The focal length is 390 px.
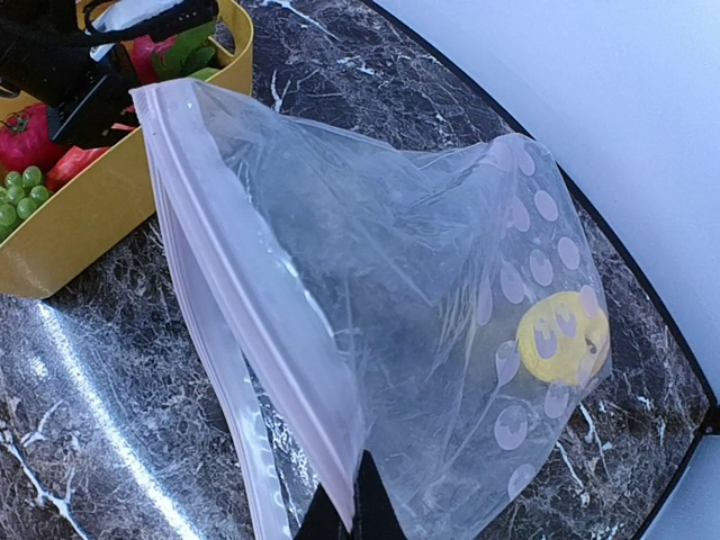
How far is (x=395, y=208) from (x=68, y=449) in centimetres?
36.3

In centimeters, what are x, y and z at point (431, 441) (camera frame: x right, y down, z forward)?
(6.5, 13.5, 28.0)

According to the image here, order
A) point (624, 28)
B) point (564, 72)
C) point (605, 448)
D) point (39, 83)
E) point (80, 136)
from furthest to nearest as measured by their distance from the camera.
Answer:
point (564, 72) → point (605, 448) → point (624, 28) → point (80, 136) → point (39, 83)

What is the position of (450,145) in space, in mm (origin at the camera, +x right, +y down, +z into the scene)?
(102, -125, 365)

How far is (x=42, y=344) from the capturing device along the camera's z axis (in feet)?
0.876

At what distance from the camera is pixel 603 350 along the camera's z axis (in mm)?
318

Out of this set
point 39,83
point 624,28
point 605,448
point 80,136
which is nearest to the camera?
point 39,83

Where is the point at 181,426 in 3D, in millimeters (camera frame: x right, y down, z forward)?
(-132, 123, 267)

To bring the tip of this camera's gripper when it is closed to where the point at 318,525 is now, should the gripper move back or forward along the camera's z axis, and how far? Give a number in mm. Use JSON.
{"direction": "back", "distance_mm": 33}

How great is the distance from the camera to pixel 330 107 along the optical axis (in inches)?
14.30

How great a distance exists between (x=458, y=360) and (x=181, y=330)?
22.5 centimetres

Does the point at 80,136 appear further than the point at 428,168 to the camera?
No

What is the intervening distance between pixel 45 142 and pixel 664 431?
698 mm

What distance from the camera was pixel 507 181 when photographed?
35.7cm

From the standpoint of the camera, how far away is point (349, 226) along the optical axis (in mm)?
325

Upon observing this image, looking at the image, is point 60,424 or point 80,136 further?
point 60,424

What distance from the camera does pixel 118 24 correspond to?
0.598 ft

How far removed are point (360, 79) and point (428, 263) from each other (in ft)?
0.701

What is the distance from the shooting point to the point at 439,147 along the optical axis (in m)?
0.362

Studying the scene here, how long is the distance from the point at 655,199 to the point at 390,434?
352mm

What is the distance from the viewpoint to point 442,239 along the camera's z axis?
33.0 centimetres

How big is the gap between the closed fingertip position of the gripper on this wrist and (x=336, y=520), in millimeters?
31

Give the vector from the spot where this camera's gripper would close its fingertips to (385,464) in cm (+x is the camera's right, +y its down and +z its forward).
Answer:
(2.7, 9.6, 17.6)

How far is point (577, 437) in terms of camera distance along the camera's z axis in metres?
0.295

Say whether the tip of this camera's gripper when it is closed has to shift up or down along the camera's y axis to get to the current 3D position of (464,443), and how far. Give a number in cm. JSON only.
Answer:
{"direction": "down", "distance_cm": 8.9}

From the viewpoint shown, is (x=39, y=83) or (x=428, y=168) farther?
(x=428, y=168)

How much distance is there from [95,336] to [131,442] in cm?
9.4
